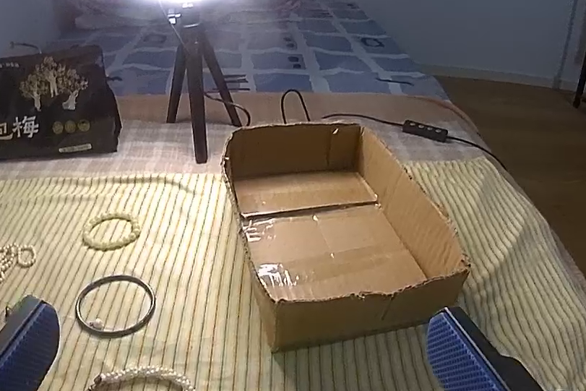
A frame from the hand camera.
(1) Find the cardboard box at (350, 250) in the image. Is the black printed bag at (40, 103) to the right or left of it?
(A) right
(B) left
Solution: B
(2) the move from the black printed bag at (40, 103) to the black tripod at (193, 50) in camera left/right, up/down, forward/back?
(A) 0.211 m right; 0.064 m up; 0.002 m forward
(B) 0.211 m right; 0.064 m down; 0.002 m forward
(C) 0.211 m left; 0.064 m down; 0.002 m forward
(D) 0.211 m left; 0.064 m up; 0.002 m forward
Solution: A
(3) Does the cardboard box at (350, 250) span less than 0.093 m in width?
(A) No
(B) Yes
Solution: A
